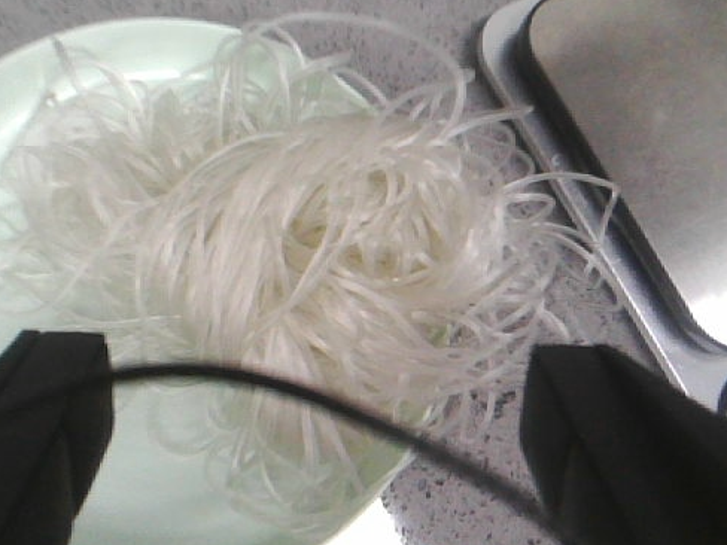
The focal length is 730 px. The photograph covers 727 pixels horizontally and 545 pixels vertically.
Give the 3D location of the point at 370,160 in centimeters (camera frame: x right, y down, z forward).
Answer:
(0.2, -3.3, 21.0)

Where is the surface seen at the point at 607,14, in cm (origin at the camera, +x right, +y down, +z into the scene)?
(8.8, -9.4, 26.6)

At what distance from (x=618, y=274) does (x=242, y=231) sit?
137 mm

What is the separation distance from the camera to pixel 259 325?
0.203 metres

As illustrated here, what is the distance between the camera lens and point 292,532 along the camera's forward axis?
231mm

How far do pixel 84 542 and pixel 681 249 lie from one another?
0.210 m

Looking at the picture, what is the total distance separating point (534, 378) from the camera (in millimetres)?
104

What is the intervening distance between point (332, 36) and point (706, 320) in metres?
0.168

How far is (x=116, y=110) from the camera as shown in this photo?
250 millimetres

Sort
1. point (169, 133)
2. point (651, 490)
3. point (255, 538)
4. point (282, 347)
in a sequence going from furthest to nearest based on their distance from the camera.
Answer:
1. point (169, 133)
2. point (255, 538)
3. point (282, 347)
4. point (651, 490)

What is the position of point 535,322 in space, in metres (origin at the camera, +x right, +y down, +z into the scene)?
(0.061, 0.017, 0.265)

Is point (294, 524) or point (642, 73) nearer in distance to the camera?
point (294, 524)

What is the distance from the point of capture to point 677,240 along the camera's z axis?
0.252 metres

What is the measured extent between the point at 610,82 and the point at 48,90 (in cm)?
19.4

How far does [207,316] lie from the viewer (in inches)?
8.12

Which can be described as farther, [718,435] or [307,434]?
[307,434]

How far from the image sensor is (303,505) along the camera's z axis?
23.4 cm

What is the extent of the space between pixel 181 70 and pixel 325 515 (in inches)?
6.13

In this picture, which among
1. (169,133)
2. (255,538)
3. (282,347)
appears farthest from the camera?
(169,133)

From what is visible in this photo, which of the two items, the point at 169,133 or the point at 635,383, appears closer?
the point at 635,383

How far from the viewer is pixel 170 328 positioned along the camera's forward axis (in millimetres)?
226

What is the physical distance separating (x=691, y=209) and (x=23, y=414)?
0.233 meters

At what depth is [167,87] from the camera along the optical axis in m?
0.252
